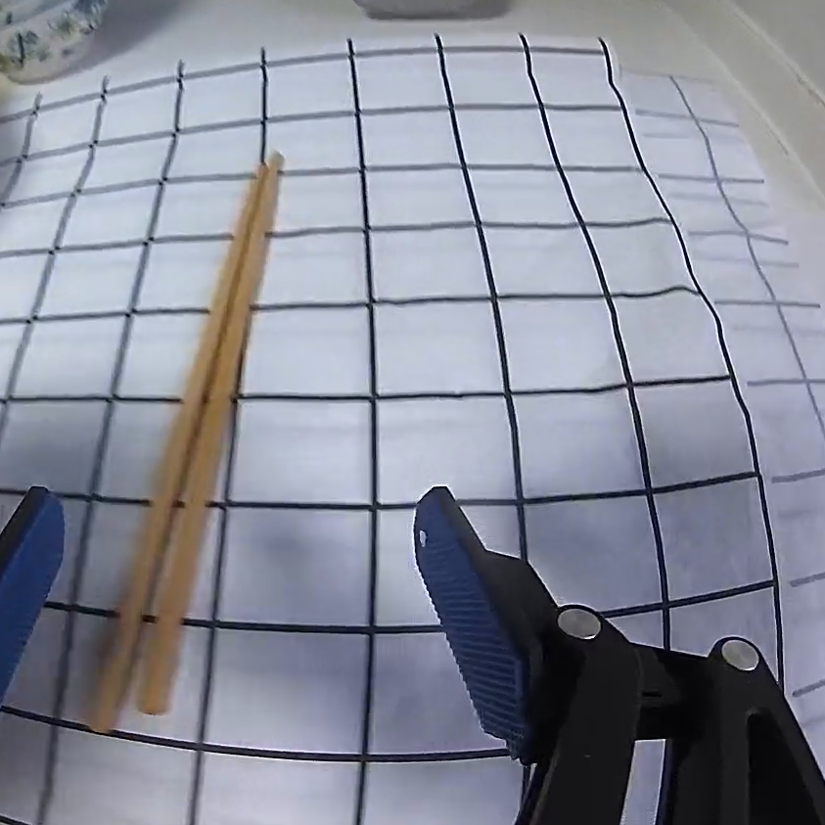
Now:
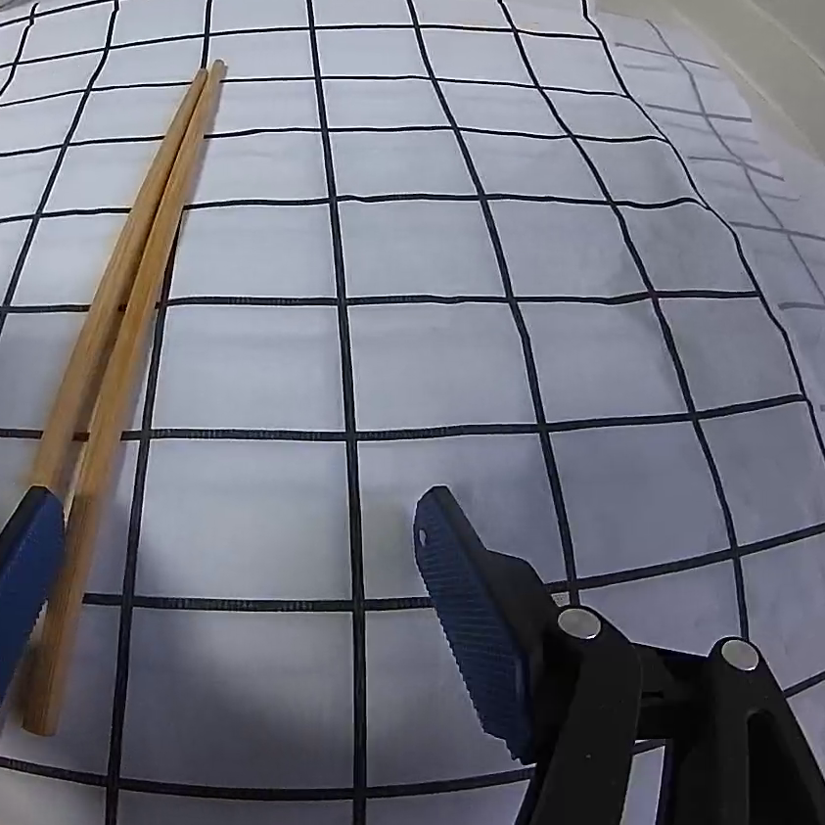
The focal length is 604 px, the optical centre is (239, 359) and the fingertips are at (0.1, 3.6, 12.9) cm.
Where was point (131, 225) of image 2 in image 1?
[210, 326]
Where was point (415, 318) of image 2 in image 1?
[430, 411]
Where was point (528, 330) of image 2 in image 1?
[518, 422]
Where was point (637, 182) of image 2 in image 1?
[635, 271]
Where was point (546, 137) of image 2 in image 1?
[558, 226]
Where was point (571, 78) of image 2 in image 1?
[590, 156]
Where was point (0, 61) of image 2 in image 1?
[79, 140]
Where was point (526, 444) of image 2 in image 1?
[506, 515]
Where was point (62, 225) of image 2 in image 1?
[153, 323]
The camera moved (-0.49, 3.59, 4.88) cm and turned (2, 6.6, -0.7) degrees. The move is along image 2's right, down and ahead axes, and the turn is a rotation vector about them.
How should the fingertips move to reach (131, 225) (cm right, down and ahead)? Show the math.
In image 1: (210, 326)
Lens distortion: small
With the camera's turn undone = (210, 326) rotated by (-2, -6.6, 0.7) degrees = (140, 346)
Disparity in y = 346 - 225 = 121 px
Pixels from centre = 346 - 359 = -13 px
Depth = (focal length * move down - pixels from centre * move ahead) / disparity = (604 * 3.59 - (-13) * 4.88) / 121 = (2168.36 - (-63.44)) / 121 = 2231.8 / 121 = 18.4 cm
Right of the camera: about -3.4 cm
Down from the camera: about -4.2 cm
From the fingertips = (right, down, depth) - fingertips = (-3.4, -4.2, 18.4) - (0.1, 3.6, 12.9) = (-3.5, -7.8, 5.5) cm
If I closed now, would that point be between the fingertips? no
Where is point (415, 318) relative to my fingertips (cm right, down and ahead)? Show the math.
In image 1: (430, 411)
Lens distortion: small
With the camera's turn undone = (430, 411) rotated by (-2, -6.6, 0.7) degrees = (356, 432)
Disparity in y = 432 - 318 = 114 px
Pixels from centre = 432 - 359 = 73 px
Depth = (focal length * move down - pixels from centre * move ahead) / disparity = (604 * 3.59 - 73 * 4.88) / 114 = (2168.36 - 356.24) / 114 = 1812.12 / 114 = 15.9 cm
Right of the camera: about 4.8 cm
Down from the camera: about -1.1 cm
From the fingertips = (right, down, depth) - fingertips = (4.8, -1.1, 15.9) - (0.1, 3.6, 12.9) = (4.7, -4.7, 3.0) cm
If I closed now, would that point be between the fingertips? no
